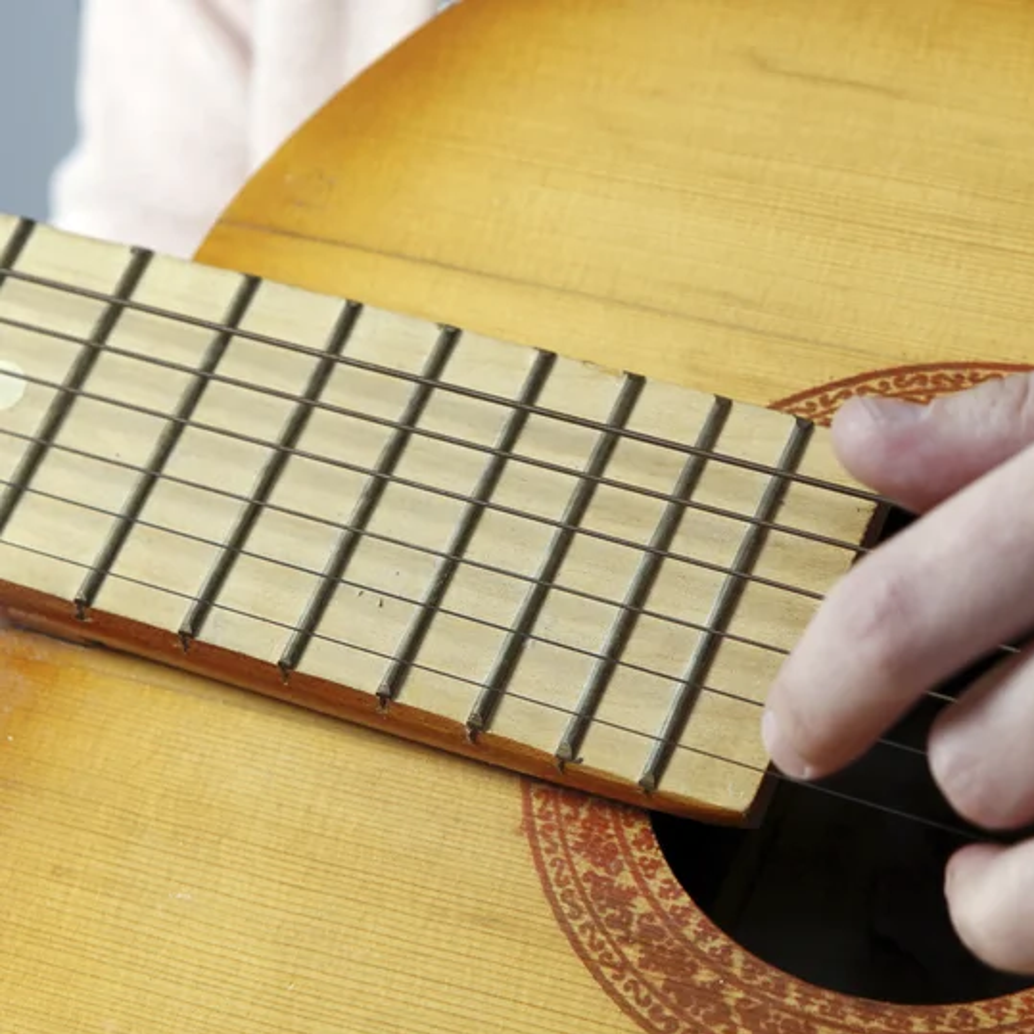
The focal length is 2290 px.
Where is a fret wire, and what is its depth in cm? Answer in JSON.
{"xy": [720, 616], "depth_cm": 32.9}
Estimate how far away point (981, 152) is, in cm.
36.6
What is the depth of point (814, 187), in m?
0.367
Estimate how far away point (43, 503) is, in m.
0.350
